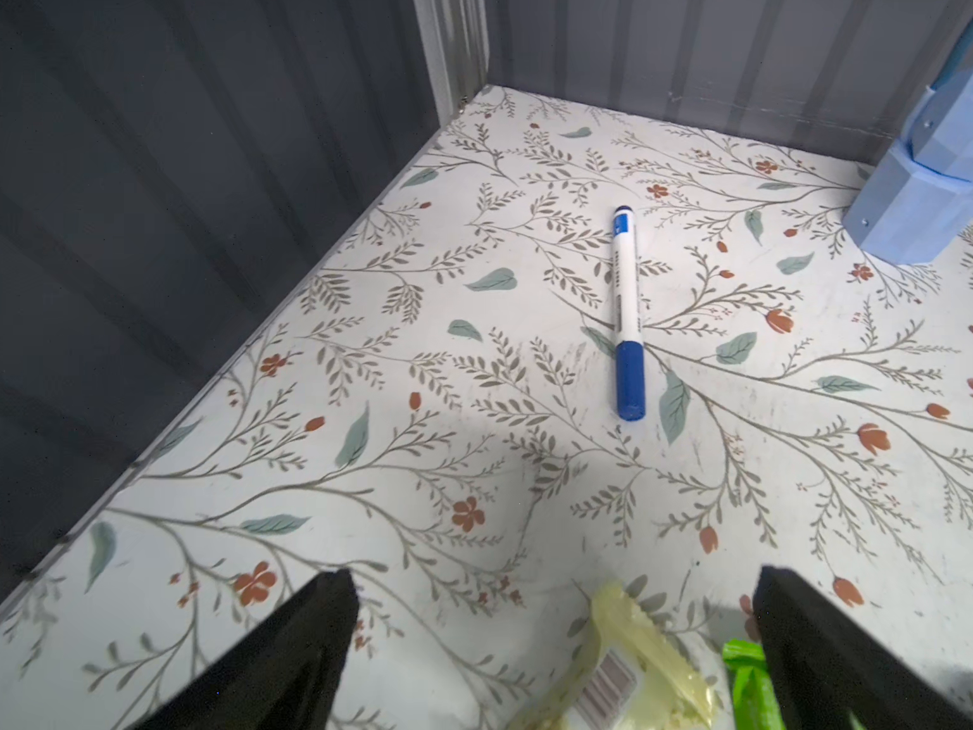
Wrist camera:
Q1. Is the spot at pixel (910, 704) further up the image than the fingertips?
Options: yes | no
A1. no

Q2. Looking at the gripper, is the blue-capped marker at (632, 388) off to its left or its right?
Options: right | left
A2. right

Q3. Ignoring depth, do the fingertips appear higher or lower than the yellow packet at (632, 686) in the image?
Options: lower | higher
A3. higher

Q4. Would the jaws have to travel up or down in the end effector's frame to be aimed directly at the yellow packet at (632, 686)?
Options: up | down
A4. down

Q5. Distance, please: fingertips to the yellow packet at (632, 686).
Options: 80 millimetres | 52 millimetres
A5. 80 millimetres

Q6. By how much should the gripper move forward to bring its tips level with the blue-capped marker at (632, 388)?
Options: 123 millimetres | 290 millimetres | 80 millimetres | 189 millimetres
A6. 123 millimetres

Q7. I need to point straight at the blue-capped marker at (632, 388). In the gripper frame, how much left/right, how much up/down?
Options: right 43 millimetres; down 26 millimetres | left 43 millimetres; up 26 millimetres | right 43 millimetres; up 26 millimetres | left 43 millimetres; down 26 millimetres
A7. right 43 millimetres; down 26 millimetres

